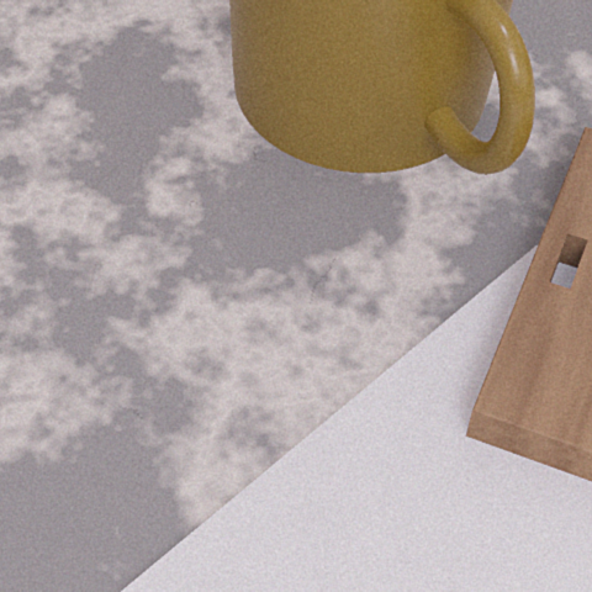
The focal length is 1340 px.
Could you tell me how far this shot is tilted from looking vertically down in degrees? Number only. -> 39
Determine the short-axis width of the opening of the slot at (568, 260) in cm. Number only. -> 0.6
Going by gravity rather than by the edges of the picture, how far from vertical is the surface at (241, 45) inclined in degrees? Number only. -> 2
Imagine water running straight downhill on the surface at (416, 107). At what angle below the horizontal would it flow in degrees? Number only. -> 88
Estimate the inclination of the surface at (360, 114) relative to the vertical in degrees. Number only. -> 2
